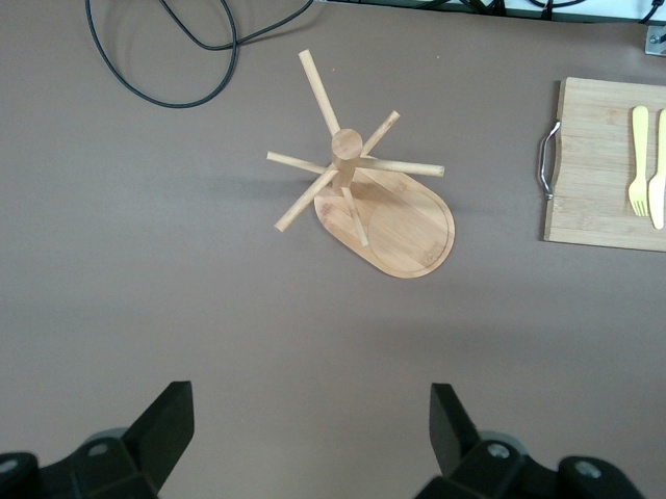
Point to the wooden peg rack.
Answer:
(359,199)

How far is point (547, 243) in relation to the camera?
607 mm

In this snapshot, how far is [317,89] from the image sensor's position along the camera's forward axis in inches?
13.05

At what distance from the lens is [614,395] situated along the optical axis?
2.023 feet

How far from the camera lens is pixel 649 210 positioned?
588 mm

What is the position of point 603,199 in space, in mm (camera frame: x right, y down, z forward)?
(393, -81, 589)

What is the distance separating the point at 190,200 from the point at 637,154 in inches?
25.87

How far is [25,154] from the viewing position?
1.944ft

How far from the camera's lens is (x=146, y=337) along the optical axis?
1.985 ft

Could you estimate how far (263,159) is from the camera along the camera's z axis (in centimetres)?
59.8

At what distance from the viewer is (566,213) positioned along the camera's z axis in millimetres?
590

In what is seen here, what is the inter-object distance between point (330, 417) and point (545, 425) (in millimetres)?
333

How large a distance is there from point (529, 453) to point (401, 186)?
17.98 inches

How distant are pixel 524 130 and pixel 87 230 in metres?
0.670

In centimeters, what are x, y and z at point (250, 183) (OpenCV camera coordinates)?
(-12.8, -10.5, 59.9)
